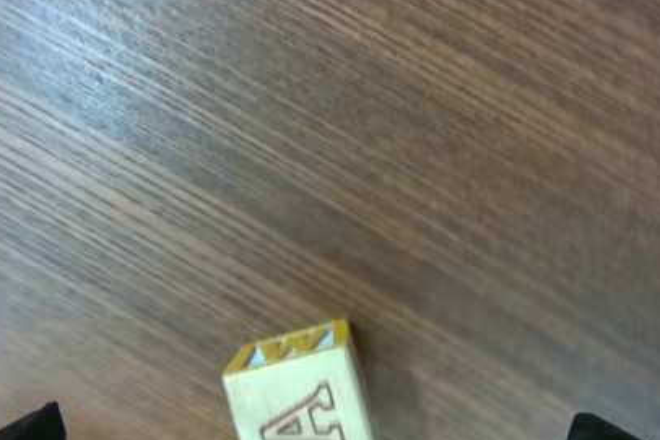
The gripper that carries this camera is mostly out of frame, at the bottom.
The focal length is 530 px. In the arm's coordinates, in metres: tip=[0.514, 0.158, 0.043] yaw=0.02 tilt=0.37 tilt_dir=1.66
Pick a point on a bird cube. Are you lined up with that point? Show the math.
Bird cube: at (295, 392)
Spot straight below the gripper: (316, 388)
Error right in the image ≈ -0.005 m
Error up in the image ≈ -0.001 m
Image right, in the arm's axes = (cos(yaw), sin(yaw)) = (cos(0.02), sin(0.02)) = (1.000, 0.020)
Image up, in the arm's axes = (-sin(yaw), cos(yaw)) = (-0.020, 1.000)
Move = error right × image right + error up × image up = -0.005 × (1.000, 0.020) + (-0.001) × (-0.020, 1.000) = (-0.005, -0.001) m
Goal = tip + move = (0.514, 0.158) + (-0.005, -0.001) = (0.509, 0.157) m
Distance to move = √((-0.005)² + (-0.001)²) = 0.005 m
Lined up (within 0.02 m)? 0.005 < 0.02, so yes
